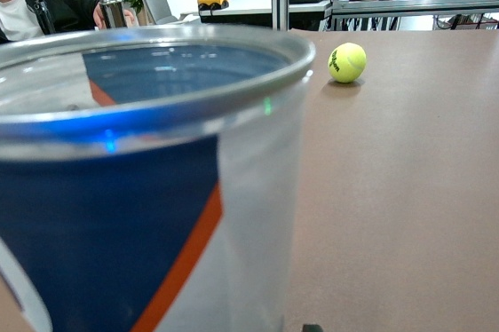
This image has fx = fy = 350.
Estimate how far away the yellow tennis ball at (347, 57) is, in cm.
64.6
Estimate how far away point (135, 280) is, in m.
0.094
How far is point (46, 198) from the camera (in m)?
0.081
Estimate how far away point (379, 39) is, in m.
0.915
